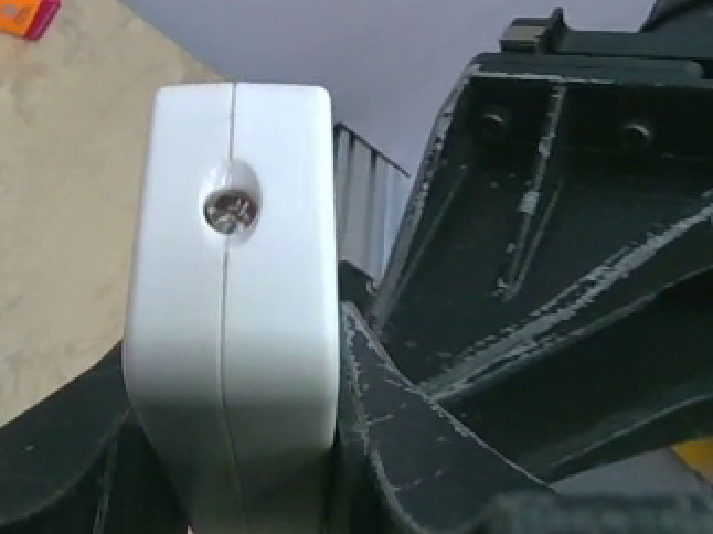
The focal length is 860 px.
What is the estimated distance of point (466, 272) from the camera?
0.168 meters

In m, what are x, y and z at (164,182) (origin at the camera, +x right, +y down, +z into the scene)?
(-0.018, -0.008, 0.081)

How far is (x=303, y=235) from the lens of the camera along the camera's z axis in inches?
3.13

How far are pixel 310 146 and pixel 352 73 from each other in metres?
0.767

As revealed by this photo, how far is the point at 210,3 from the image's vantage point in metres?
0.781

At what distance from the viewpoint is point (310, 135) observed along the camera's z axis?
0.277 feet

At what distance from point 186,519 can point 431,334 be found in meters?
0.063

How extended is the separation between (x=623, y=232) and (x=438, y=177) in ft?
0.126

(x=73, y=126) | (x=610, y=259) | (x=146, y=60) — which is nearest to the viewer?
(x=610, y=259)

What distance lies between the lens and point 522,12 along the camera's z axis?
2.548 feet

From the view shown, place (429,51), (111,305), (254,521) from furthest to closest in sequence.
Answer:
(429,51)
(111,305)
(254,521)

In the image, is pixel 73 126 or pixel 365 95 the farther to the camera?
pixel 365 95

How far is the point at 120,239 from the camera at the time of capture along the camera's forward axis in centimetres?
58.4

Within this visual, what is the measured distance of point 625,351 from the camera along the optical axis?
0.188 metres

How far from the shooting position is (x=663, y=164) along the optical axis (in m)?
0.175

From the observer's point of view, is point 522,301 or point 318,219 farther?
point 522,301

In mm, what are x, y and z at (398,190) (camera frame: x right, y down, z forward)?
(42, -79, 886)

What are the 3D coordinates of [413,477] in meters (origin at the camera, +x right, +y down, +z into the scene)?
(0.005, 0.018, 0.077)

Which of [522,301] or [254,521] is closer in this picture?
[254,521]

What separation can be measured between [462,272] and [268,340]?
3.78 inches

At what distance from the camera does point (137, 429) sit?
90 millimetres

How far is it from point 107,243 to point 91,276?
3.3 cm

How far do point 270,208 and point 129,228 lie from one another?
1.765 feet
